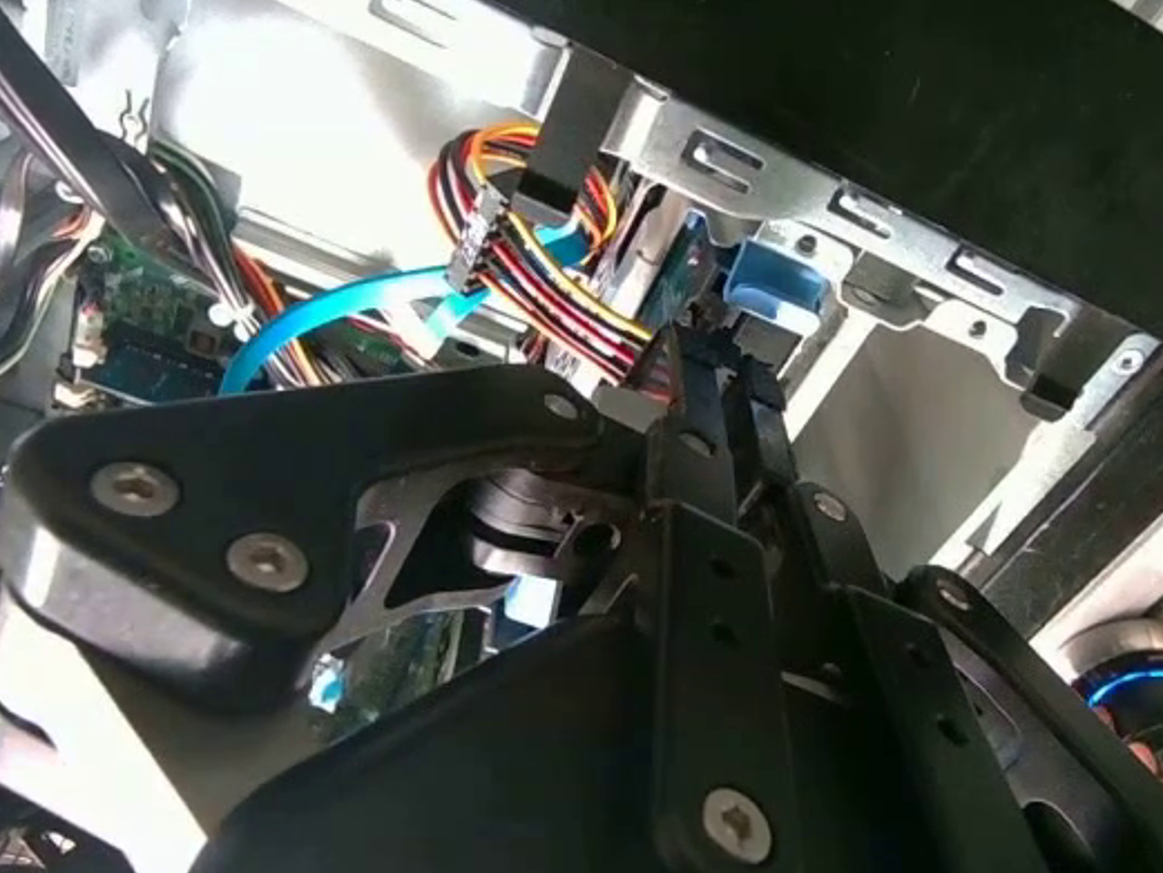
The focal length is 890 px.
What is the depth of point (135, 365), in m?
0.301
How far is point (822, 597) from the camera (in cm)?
10.7
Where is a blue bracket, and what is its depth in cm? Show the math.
Position in the image: (769, 277)
Opposite edges: (729, 268), (822, 305)
Size in pixels = √((822 − 729)² + (305 − 268)²) = 100 px
Actual size ≈ 1.7 cm
Distance from the camera = focal length × actual size ÷ size in pixels = 890 × 1.7 ÷ 100 = 15.1 cm
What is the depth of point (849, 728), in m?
0.088
